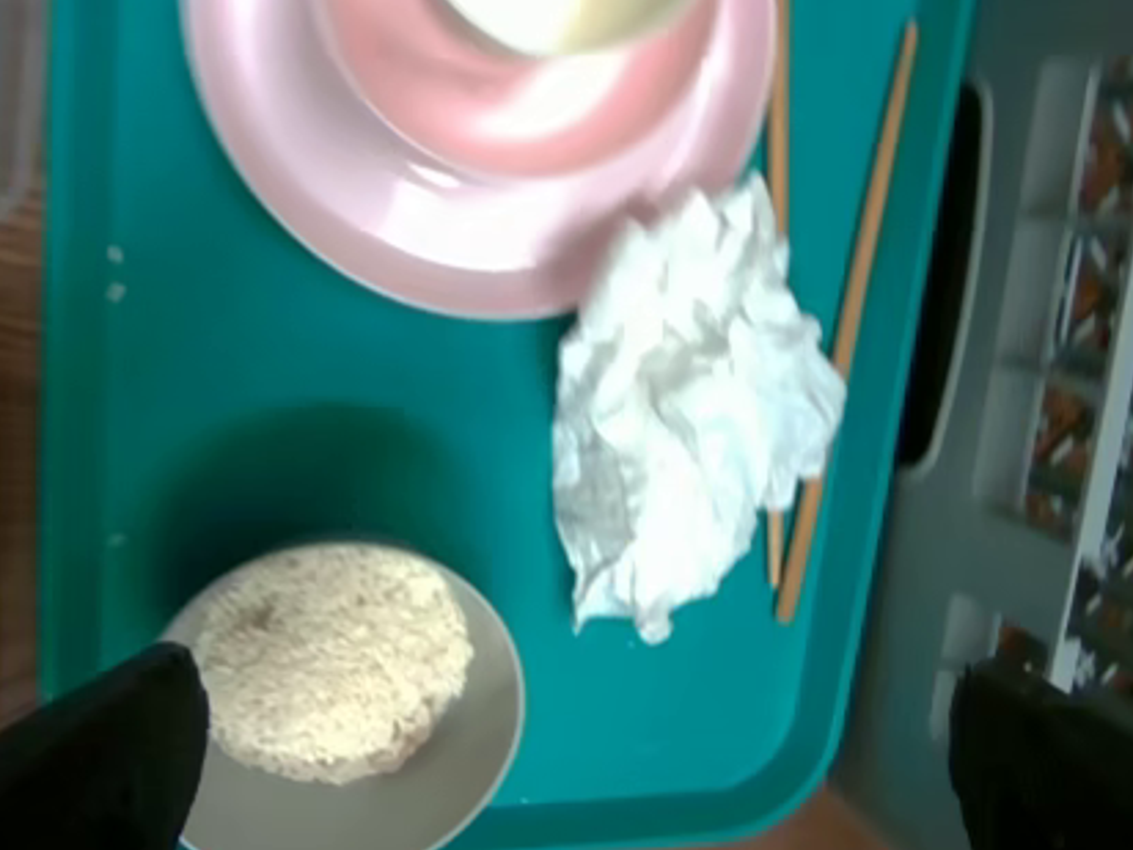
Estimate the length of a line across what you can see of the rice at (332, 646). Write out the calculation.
Actual span ~ 8.7 cm
Opposite edges: (311, 549), (361, 777)
Span in the image = sqrt((361 - 311)**2 + (777 - 549)**2) = 233 px
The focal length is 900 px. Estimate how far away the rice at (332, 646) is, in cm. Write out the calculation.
Distance = focal length * actual span / span in the image = 900 * 8.7 / 233 = 33.6 cm
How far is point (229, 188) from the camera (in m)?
0.286
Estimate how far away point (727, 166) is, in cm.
31.1
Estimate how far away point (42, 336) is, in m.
0.268
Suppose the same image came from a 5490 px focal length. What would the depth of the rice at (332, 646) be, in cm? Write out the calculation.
Distance = focal length * actual span / span in the image = 5490 * 8.7 / 233 = 205.0 cm
